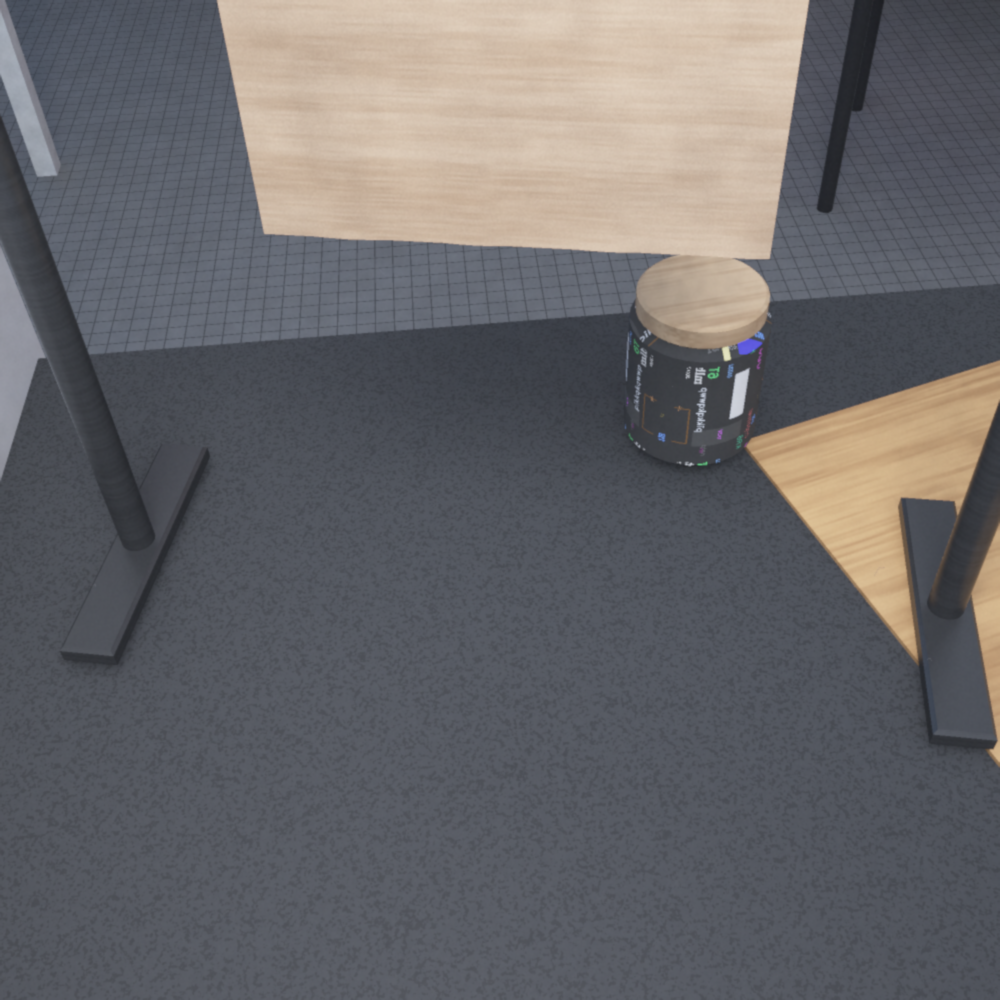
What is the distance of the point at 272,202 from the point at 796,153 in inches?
75.89

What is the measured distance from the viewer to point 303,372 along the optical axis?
79.0 cm

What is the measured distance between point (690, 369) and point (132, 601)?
332 mm

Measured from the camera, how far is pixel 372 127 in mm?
445

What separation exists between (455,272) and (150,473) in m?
1.33

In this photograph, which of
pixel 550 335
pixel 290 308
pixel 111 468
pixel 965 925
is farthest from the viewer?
pixel 290 308

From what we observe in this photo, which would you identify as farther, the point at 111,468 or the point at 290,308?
the point at 290,308

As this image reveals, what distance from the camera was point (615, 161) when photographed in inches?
17.34

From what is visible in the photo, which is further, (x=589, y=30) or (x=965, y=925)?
(x=965, y=925)

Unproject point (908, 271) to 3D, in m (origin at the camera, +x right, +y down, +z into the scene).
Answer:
(0.677, -0.379, 1.937)

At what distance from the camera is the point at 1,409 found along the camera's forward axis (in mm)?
738

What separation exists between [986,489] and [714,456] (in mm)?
186

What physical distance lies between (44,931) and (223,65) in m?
2.36

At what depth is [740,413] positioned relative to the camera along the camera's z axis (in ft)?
2.24

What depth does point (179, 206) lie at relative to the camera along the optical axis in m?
2.16

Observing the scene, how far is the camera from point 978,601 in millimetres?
631

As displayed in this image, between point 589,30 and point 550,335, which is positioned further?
point 550,335

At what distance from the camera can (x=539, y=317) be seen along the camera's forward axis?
1.89m

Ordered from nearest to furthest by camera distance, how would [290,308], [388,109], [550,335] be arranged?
[388,109], [550,335], [290,308]

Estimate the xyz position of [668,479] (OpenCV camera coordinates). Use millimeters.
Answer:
(102, -12, 707)

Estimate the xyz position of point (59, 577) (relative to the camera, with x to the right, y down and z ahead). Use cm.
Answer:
(-25.2, 4.4, 67.0)

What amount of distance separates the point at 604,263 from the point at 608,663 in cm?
145.7

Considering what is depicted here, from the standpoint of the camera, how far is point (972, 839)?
53.9 centimetres
